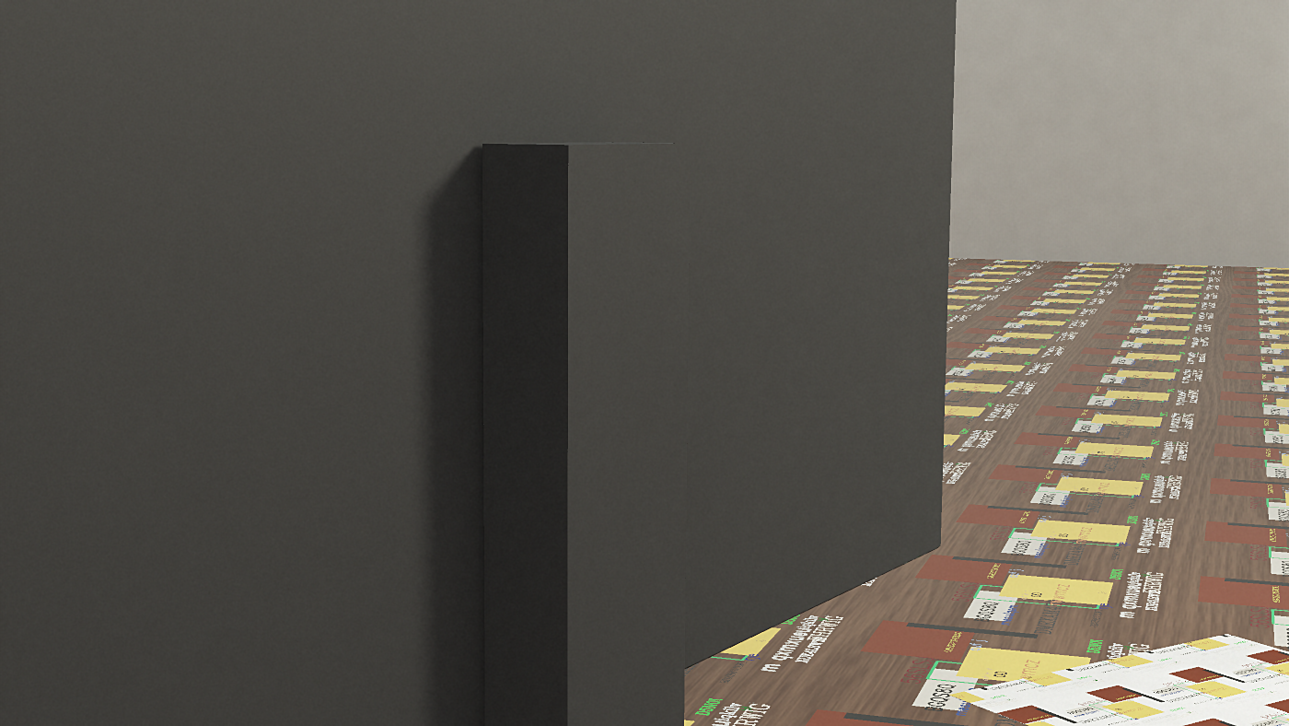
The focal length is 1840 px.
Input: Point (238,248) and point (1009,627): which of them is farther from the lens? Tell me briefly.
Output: Point (1009,627), I'd say.
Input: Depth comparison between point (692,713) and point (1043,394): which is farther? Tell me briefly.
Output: The farther one is point (1043,394).
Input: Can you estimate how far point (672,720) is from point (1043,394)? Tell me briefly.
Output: I get 1.52m.
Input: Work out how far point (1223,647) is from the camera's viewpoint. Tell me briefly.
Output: Around 1.01m.
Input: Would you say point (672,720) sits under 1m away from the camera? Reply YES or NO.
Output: YES
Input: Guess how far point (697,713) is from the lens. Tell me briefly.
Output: 0.89m or so.
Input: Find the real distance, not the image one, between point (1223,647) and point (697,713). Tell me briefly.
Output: Roughly 0.32m in a straight line.
